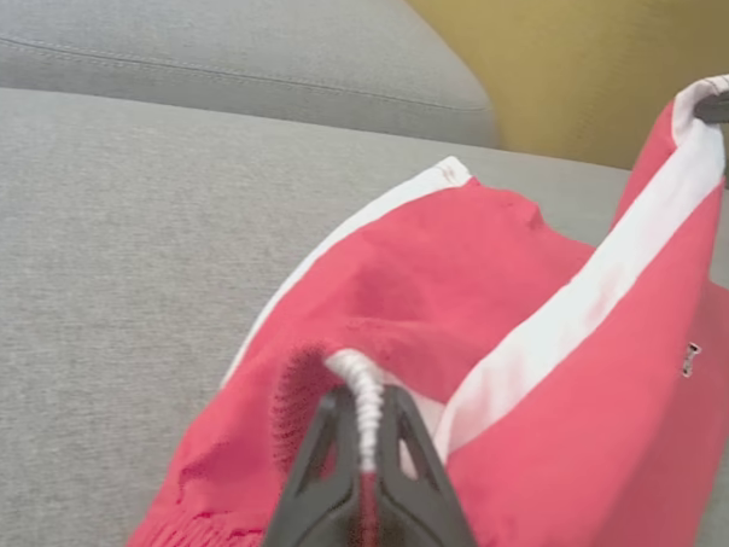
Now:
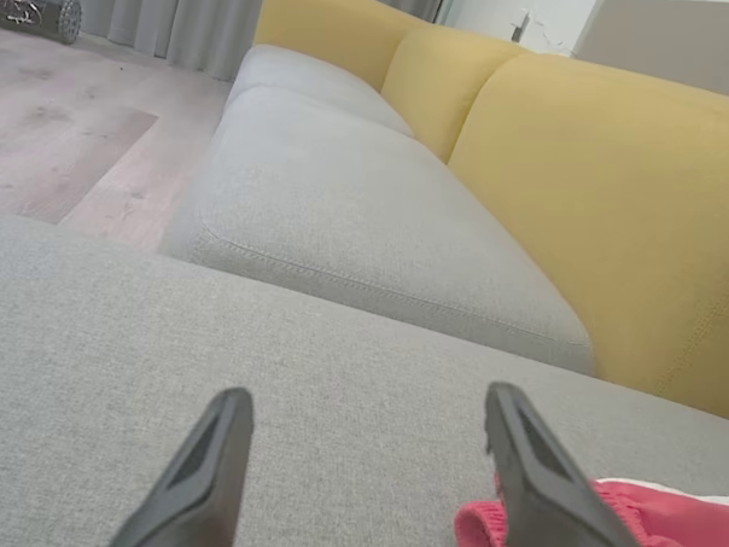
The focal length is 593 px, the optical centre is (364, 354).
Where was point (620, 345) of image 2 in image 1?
[523, 102]
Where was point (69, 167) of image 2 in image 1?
out of view
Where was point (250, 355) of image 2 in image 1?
[58, 219]
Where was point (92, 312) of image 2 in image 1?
out of view
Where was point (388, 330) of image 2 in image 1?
[253, 135]
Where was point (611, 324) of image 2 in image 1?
[510, 77]
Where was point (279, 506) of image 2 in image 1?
[148, 453]
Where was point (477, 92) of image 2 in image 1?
out of view
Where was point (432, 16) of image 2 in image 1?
out of view
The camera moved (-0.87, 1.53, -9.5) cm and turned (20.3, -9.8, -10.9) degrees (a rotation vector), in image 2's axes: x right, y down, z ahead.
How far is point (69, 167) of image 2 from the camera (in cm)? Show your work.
Same point in image 1: out of view, so can't triangulate
Estimated depth: about 151.4 cm
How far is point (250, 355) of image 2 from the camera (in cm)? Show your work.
Same point in image 1: (58, 219)
Lens distortion: small
Without the rotation = (58, 219) rotated by (-20.3, 9.8, 10.9) degrees = (193, 392)
Parallax in x = 193 - 250 = -57 px
Pixels from centre = 193 - 364 = -171 px
Depth = (focal length * move right - pixels from centre * move ahead) / parallax = (593 * (-0.87) - (-171) * (-9.5)) / (-57) = (-515.91 - 1624.5) / (-57) = -2140.41 / (-57) = 37.6 cm
